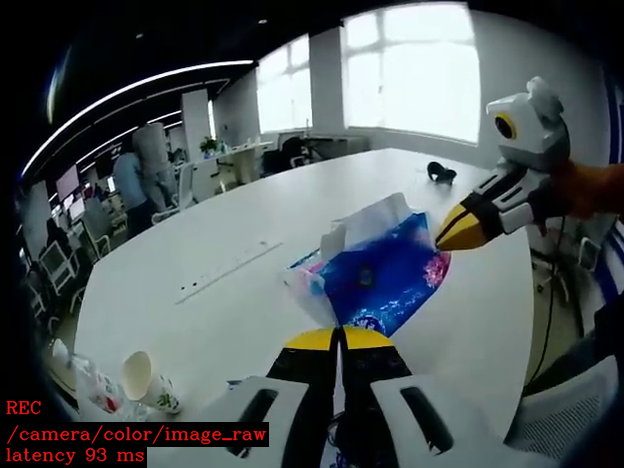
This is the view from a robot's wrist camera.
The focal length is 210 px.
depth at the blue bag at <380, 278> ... 0.160 metres.
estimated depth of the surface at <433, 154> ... 1.868 metres.
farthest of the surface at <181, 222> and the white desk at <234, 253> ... The surface at <181, 222>.
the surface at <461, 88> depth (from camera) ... 1.320 metres.
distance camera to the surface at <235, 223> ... 0.594 metres.
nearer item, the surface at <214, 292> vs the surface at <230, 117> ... The surface at <214, 292>.
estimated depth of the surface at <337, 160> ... 1.258 metres.
